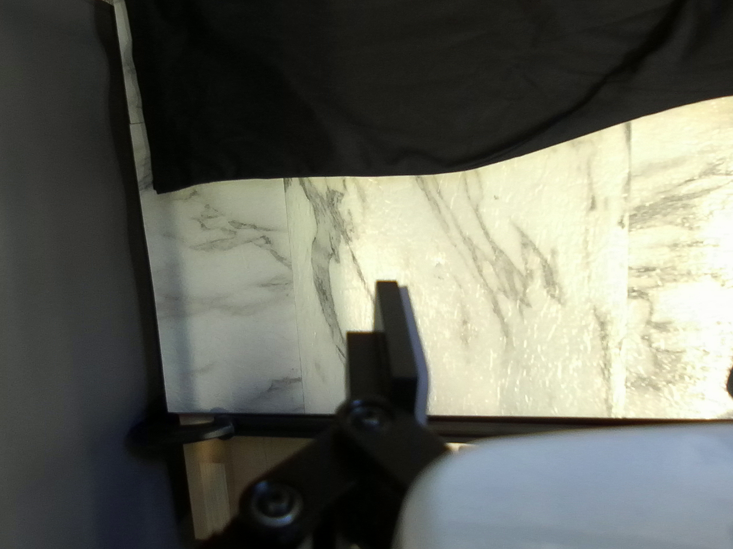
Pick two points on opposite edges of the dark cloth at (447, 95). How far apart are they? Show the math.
Actual size ≈ 51.2 cm
Endpoints: (142, 95), (722, 95)
Apparent size = 722 − 142 = 580 px
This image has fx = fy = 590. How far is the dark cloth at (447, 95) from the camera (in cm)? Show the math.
Depth = focal length × actual size / apparent size = 590 × 51.2 / 580 = 52.1 cm
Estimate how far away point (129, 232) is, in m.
0.616
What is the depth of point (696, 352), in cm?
51.7
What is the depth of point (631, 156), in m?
0.497
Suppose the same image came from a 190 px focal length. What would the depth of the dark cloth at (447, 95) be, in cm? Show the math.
Depth = focal length × actual size / apparent size = 190 × 51.2 / 580 = 16.8 cm
